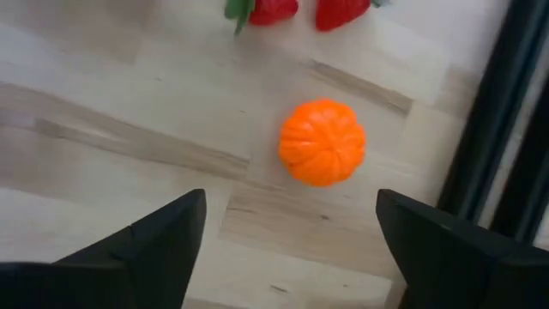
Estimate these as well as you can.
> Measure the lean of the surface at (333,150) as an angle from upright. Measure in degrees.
89°
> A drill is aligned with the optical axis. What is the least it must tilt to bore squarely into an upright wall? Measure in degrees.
77°
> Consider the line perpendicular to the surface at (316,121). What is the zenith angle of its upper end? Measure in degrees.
28°
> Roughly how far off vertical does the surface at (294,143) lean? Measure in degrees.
49°
